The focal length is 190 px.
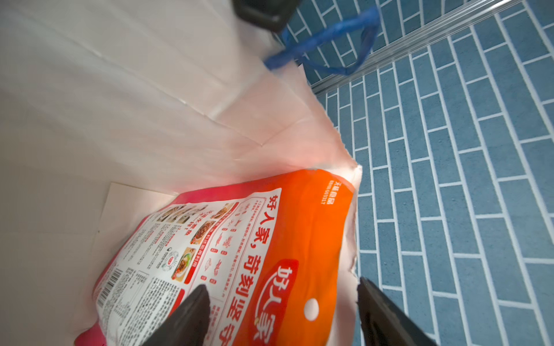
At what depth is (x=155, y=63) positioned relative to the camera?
0.073m

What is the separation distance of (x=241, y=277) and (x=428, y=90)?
0.562 meters

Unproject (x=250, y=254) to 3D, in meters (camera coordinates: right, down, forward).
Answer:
(-0.017, 0.041, 0.113)

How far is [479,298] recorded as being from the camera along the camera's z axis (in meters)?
0.306

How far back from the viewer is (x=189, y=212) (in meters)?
0.193

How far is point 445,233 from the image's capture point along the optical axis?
357mm

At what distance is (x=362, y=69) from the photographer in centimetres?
57.6

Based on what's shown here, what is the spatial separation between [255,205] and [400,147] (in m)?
0.443

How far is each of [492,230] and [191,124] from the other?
0.468 meters

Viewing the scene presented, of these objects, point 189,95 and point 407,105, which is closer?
point 189,95

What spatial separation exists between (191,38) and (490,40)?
2.071 feet

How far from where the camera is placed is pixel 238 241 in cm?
12.4

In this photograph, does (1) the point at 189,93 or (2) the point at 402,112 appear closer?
(1) the point at 189,93

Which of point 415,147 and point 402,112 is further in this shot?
point 402,112

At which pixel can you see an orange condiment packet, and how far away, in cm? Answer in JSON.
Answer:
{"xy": [269, 239], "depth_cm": 11.2}

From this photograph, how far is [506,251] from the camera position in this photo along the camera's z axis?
1.001 feet

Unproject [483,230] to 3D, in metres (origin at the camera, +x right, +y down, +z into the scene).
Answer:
(0.346, 0.080, 0.328)

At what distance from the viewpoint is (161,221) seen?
0.210 m
